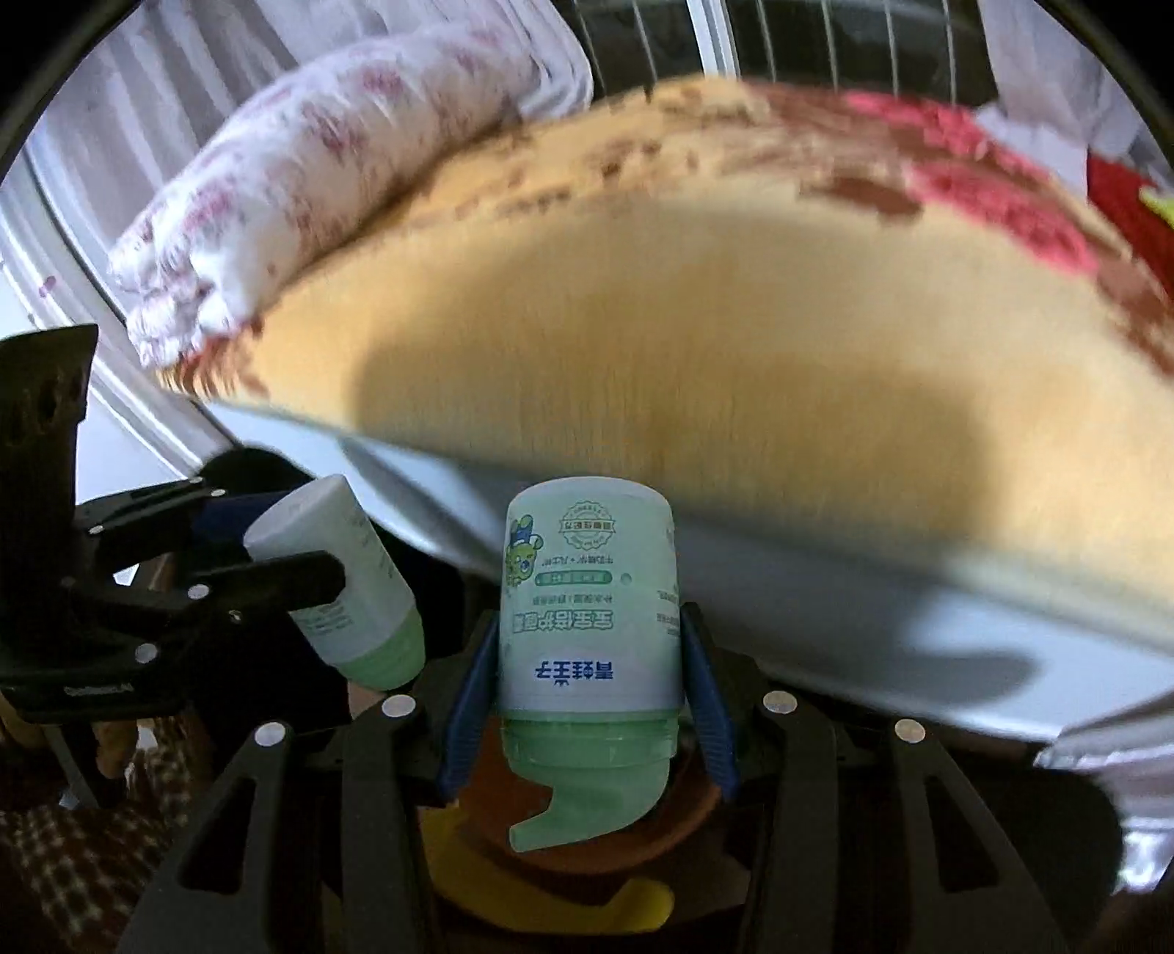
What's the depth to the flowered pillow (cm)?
29.8 cm.
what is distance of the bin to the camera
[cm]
29.1 cm.
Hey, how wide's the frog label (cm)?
4.1 cm.
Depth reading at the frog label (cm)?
9.6 cm.
